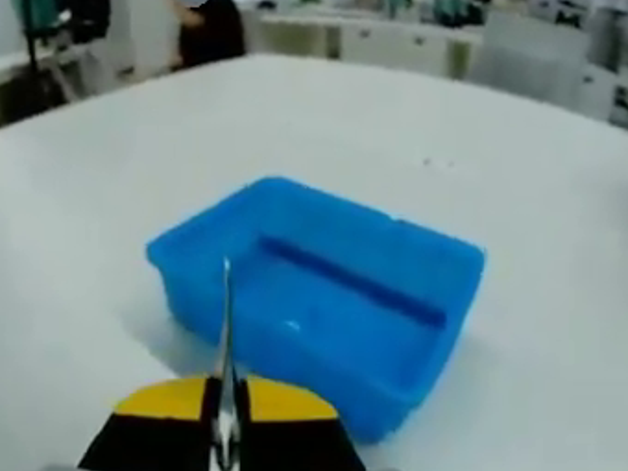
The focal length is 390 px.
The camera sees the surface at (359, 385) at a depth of 16.2 cm.
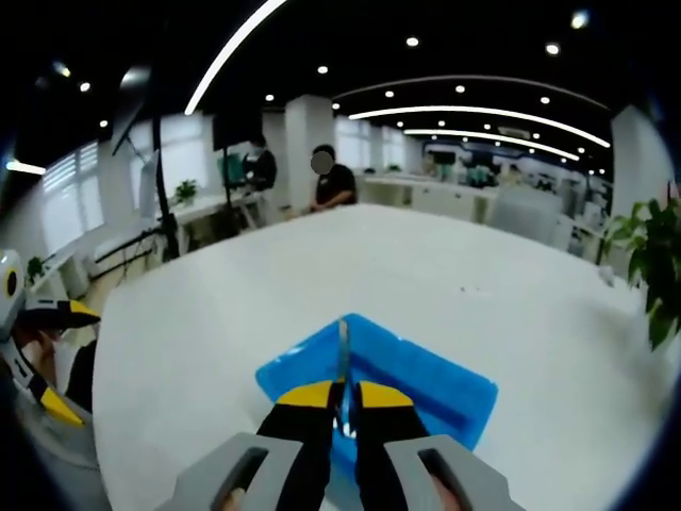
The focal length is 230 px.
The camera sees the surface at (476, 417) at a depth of 12.9 cm.
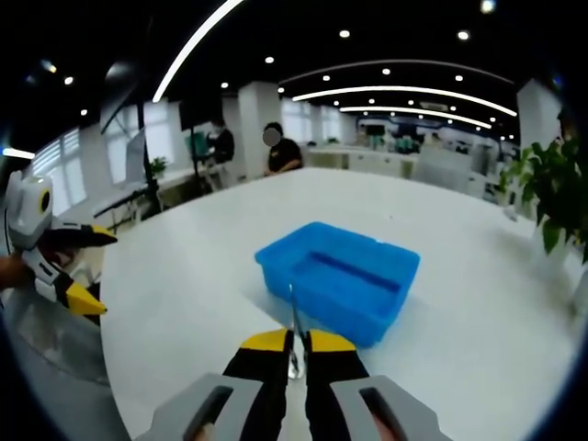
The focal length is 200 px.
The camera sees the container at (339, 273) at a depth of 27.1 cm.
